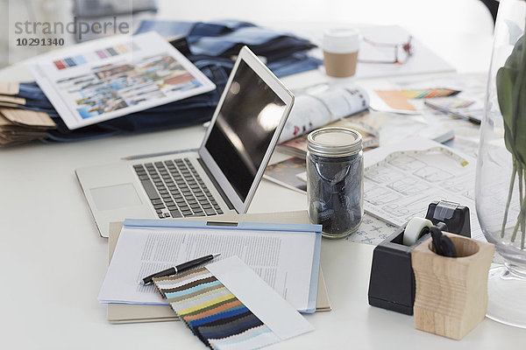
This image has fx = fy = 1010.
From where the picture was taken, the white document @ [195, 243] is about 151 cm away.
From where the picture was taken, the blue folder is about 153 cm away.
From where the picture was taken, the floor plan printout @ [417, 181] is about 170 cm away.
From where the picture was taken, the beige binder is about 139 cm away.
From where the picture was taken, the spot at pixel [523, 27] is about 130 cm away.
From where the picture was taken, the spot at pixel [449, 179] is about 171 cm away.
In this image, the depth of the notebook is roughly 180 cm.
